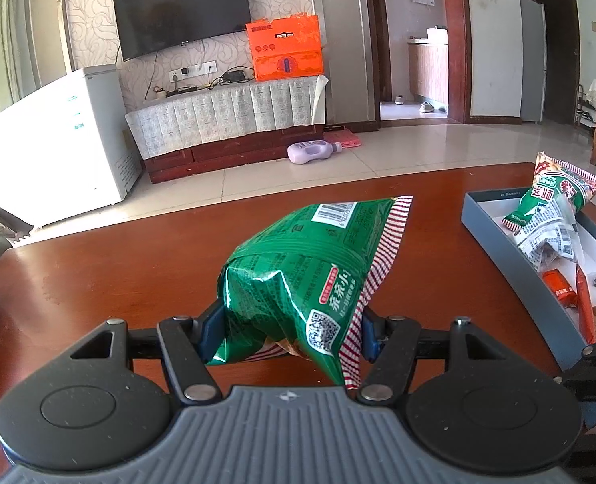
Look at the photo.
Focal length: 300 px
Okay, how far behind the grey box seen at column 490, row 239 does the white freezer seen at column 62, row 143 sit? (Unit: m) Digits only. 0.98
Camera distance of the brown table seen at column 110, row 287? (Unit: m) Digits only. 0.32
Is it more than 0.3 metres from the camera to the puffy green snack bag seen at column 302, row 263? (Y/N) N.
